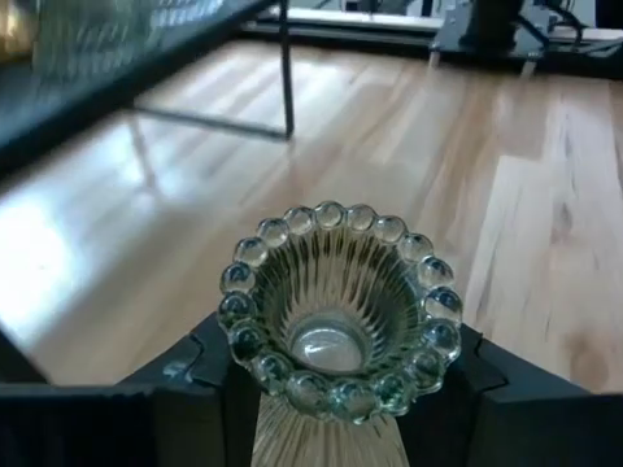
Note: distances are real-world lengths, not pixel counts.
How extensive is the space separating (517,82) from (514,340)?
1.266 ft

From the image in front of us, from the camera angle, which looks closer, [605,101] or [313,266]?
[313,266]

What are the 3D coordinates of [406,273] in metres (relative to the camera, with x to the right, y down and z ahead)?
(0.016, 0.007, 0.073)

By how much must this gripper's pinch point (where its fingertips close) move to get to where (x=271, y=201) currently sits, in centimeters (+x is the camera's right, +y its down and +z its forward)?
(-3.6, -4.6, 23.7)

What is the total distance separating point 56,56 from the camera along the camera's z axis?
0.678 ft

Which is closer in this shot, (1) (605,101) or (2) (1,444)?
(2) (1,444)

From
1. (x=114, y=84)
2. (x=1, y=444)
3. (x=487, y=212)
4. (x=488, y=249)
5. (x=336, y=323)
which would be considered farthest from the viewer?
(x=487, y=212)

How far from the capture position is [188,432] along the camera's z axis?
4.5 cm

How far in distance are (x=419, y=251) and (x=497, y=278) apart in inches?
9.17

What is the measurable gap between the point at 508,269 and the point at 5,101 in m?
0.30

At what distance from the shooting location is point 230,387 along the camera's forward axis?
0.210 ft

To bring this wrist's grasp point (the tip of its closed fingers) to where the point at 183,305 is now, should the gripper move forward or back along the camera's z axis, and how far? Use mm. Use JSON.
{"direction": "forward", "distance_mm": 156}

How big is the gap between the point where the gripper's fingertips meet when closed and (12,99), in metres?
0.17

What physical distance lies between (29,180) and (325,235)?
0.41m

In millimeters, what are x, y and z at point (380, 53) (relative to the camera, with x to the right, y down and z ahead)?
(97, -253, 600)

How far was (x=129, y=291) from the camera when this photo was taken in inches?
10.83

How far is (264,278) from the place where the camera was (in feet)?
0.24

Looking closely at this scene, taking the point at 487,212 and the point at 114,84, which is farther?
the point at 487,212

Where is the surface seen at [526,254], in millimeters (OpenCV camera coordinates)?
(146, 15, 297)

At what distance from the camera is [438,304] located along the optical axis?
0.07m

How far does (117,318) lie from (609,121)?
19.17 inches

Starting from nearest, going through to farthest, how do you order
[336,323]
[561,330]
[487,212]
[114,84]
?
[336,323] → [114,84] → [561,330] → [487,212]

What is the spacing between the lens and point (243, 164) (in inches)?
15.43

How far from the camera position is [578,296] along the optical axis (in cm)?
26.9

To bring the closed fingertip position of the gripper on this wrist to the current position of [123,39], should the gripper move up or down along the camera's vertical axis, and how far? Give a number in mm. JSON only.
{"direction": "up", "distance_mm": 122}

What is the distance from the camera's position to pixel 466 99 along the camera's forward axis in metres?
0.49

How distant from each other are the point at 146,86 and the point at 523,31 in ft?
1.73
